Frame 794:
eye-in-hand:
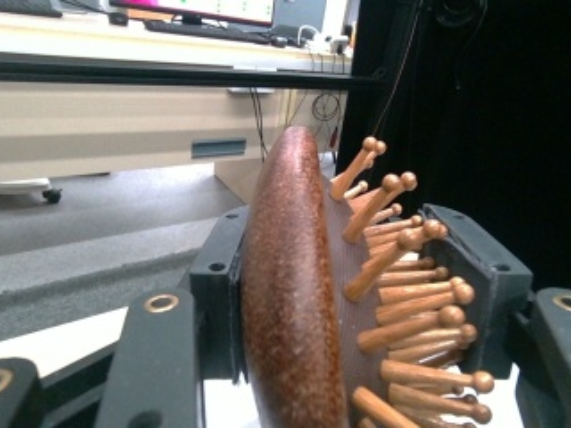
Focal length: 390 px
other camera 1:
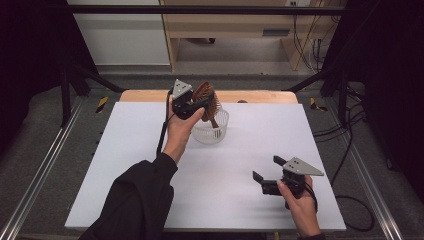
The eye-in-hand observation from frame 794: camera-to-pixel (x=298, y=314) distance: 0.065 meters.
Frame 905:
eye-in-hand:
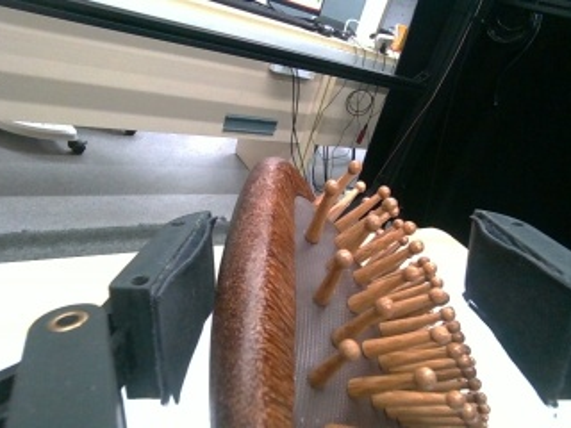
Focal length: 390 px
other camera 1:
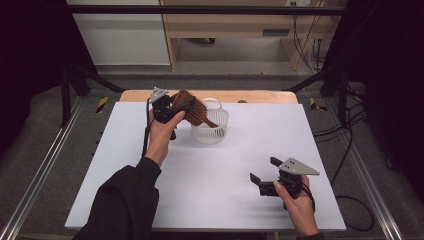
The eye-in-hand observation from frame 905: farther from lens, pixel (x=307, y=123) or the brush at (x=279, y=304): Pixel (x=307, y=123).
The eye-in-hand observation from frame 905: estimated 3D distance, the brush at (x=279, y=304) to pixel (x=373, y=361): 0.021 meters.
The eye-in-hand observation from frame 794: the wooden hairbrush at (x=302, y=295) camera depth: 0.066 meters.
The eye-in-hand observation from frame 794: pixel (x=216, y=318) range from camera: 0.081 meters.
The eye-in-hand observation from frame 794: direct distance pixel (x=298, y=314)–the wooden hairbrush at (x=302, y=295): 0.003 meters.
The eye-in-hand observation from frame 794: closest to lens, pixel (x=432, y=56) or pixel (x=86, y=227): Pixel (x=432, y=56).
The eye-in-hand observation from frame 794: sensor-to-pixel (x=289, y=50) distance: 1.389 meters.
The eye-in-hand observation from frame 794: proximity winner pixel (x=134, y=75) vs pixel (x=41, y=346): Pixel (x=41, y=346).
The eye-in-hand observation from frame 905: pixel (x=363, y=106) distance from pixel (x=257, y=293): 1.657 meters.
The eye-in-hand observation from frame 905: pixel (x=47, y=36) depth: 1.031 meters.
